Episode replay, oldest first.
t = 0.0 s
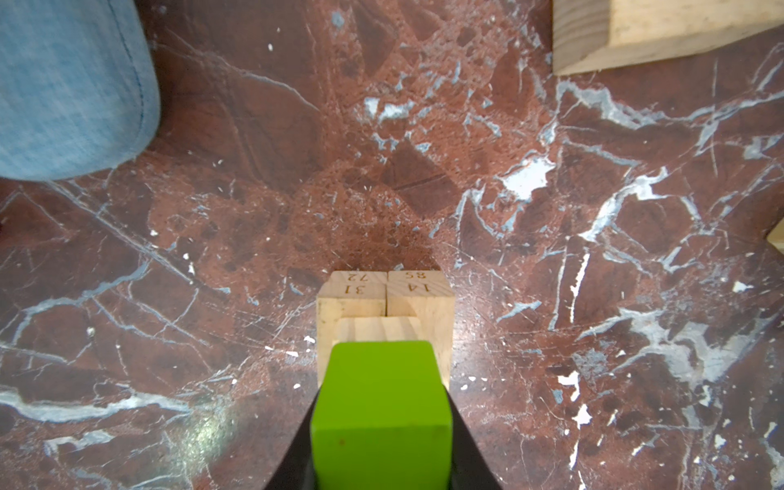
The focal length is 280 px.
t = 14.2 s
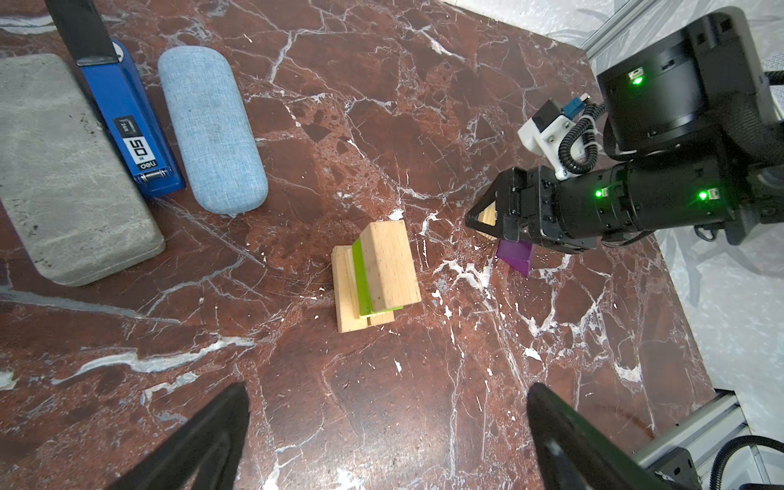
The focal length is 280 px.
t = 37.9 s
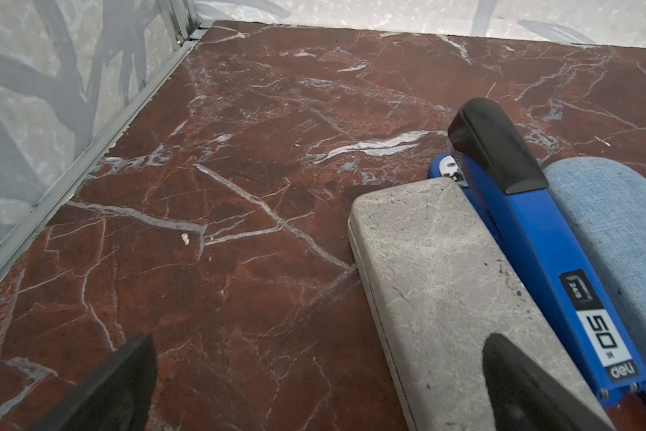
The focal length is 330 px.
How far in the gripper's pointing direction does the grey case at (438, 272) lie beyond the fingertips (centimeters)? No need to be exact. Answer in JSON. {"answer_cm": 6}
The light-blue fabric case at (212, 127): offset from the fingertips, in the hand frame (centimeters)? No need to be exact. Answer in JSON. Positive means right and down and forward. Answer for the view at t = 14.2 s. {"right_cm": -15, "down_cm": -7, "forward_cm": 20}
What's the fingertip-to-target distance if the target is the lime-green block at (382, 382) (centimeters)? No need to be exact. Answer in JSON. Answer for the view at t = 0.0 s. {"answer_cm": 3}
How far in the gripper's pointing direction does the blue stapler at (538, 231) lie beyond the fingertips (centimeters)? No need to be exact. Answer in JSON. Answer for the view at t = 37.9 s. {"answer_cm": 7}
